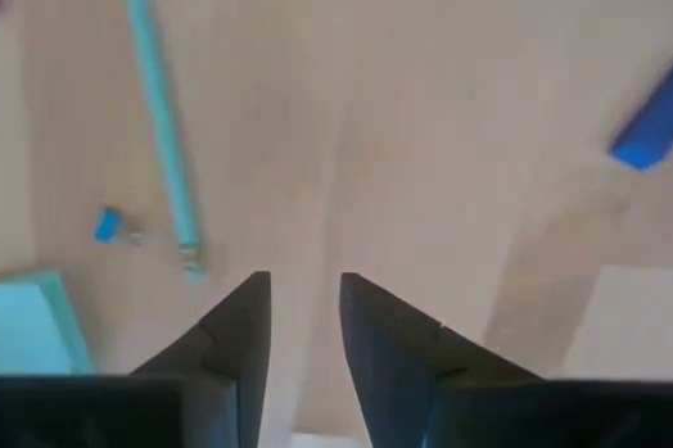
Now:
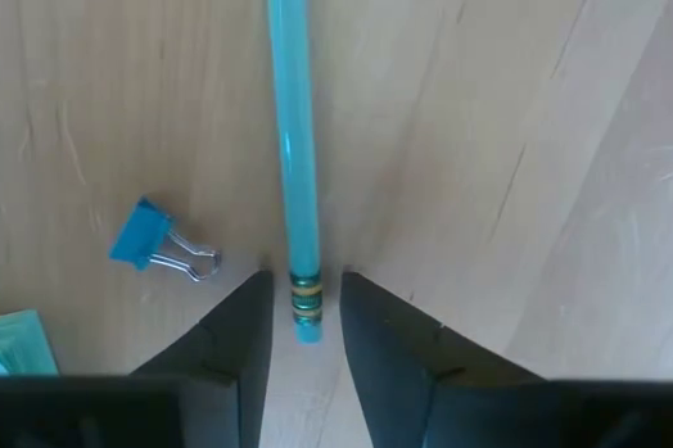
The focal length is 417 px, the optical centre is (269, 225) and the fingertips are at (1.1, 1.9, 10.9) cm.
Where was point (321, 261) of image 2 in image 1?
[198, 236]
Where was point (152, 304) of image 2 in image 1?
[116, 261]
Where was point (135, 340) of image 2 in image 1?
[111, 279]
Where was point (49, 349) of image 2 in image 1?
[65, 289]
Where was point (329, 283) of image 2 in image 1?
[207, 248]
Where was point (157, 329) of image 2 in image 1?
[120, 273]
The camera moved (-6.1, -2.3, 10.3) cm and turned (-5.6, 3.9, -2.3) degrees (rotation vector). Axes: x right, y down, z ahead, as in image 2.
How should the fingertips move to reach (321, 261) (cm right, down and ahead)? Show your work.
Same point in image 1: (198, 236)
Lens distortion: small
Without the rotation = (198, 236) rotated by (5.6, -3.9, 2.3) degrees = (169, 192)
Parallax in x = 169 - 321 = -152 px
Pixels from centre = 169 - 269 = -100 px
Depth = (focal length * move right - pixels from centre * move ahead) / parallax = (417 * (-6.1) - (-100) * 10.3) / (-152) = (-2543.7 - (-1030)) / (-152) = -1513.7 / (-152) = 10.0 cm
Right of the camera = (x - centre x) * depth / focal length = (321 - 269) * 10.0 / 417 = 1.2 cm
Down from the camera = (y - centre y) * depth / focal length = (261 - 225) * 10.0 / 417 = 0.9 cm
Offset = (right, down, depth) - fingertips = (1.2, 0.9, 10.0) - (1.1, 1.9, 10.9) = (0.1, -1.0, -0.9) cm
Would closing now pinch that exact spot? maybe
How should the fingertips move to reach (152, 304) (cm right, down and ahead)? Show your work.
Same point in image 1: (116, 261)
Lens distortion: small
Without the rotation = (116, 261) rotated by (5.6, -3.9, 2.3) degrees = (83, 214)
Parallax in y = 214 - 304 = -90 px
Pixels from centre = 214 - 225 = -11 px
Depth = (focal length * move down - pixels from centre * move ahead) / parallax = (417 * (-2.3) - (-11) * 10.3) / (-90) = (-959.1 - (-113.3)) / (-90) = -845.8 / (-90) = 9.4 cm
Right of the camera = (x - centre x) * depth / focal length = (152 - 269) * 9.4 / 417 = -2.6 cm
Down from the camera = (y - centre y) * depth / focal length = (304 - 225) * 9.4 / 417 = 1.8 cm
Offset = (right, down, depth) - fingertips = (-2.6, 1.8, 9.4) - (1.1, 1.9, 10.9) = (-3.7, -0.1, -1.5) cm
Would closing now pinch that exact spot? maybe
